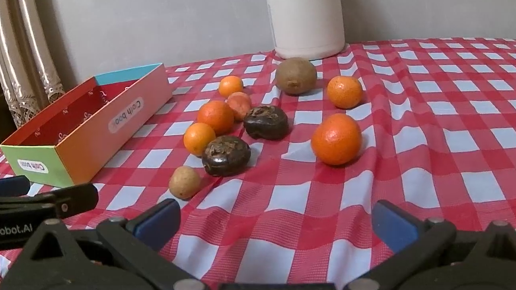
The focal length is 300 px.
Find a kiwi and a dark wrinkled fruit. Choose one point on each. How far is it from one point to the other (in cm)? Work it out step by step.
Kiwi: at (296, 74), depth ~ 34.4 cm
Dark wrinkled fruit: at (226, 155), depth ~ 23.9 cm
Offset across the image ~ 10.8 cm
Depth offset = 34.4 - 23.9 = 10.5 cm
Distance = sqrt(offset across the image**2 + depth offset**2) = sqrt(10.8**2 + 10.5**2) = 15.1 cm
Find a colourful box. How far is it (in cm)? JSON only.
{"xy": [69, 141], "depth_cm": 24.0}
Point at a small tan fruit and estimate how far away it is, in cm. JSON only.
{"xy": [184, 184], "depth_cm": 21.5}
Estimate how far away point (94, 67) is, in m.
0.690
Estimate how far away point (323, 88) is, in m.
0.369
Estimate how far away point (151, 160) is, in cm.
28.7
